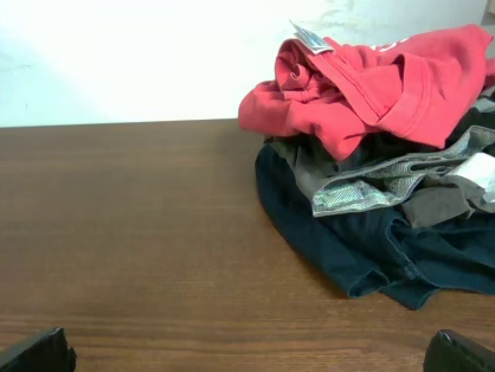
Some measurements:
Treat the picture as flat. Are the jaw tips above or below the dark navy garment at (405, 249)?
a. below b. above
a. below
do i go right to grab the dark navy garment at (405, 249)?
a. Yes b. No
a. Yes
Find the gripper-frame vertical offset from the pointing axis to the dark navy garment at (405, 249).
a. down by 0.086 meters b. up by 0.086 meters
a. down by 0.086 meters
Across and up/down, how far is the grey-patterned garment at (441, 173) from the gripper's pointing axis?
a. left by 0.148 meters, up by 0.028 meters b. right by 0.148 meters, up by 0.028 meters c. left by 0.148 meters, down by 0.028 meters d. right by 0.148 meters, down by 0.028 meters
d. right by 0.148 meters, down by 0.028 meters
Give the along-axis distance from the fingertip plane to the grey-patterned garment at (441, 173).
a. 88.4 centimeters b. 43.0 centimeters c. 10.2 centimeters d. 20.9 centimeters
d. 20.9 centimeters
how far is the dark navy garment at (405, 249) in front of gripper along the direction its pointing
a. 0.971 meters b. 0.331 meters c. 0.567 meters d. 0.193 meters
d. 0.193 meters
